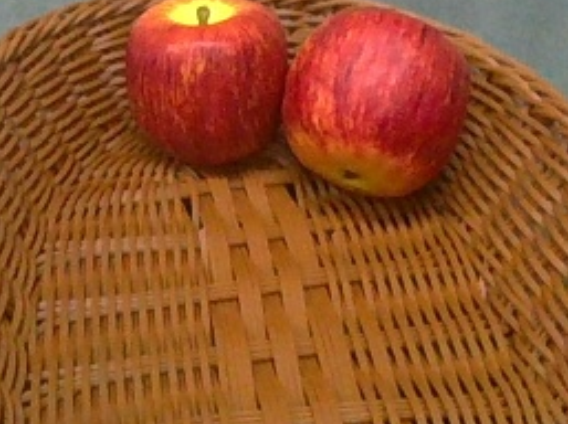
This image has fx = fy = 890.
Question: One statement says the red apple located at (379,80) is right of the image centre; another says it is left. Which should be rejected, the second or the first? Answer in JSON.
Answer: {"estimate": "the second"}

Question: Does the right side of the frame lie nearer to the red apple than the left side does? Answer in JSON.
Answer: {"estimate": "yes"}

